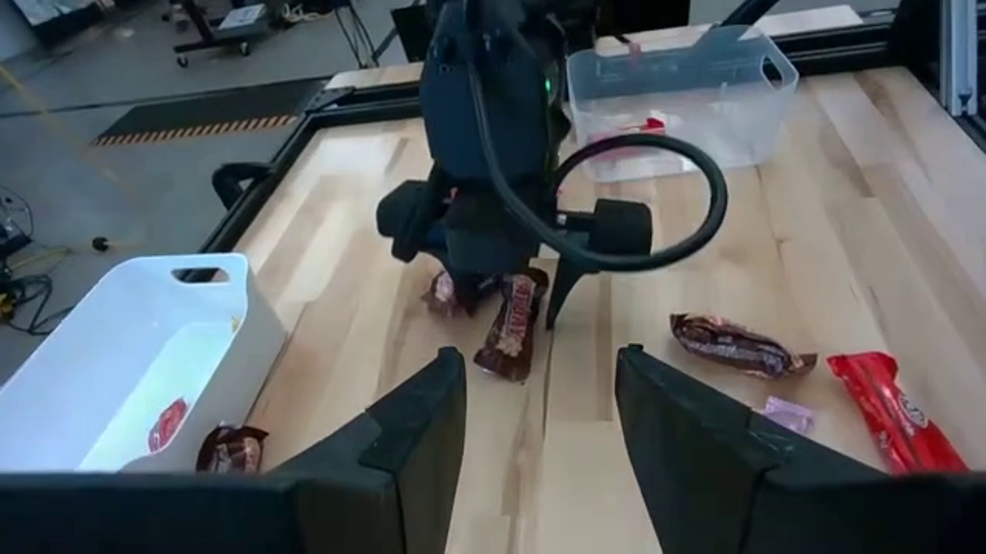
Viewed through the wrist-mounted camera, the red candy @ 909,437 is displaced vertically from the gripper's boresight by 11.7 centimetres down.
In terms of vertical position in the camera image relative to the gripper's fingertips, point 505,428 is further down.
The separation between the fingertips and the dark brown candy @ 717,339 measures 25.6 centimetres.
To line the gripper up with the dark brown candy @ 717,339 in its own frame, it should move 13.4 centimetres right and 9.2 centimetres down.
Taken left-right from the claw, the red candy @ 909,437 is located 21.4 centimetres right.
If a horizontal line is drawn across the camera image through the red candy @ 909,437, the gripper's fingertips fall above it.
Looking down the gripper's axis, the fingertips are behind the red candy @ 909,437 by 12.9 centimetres.
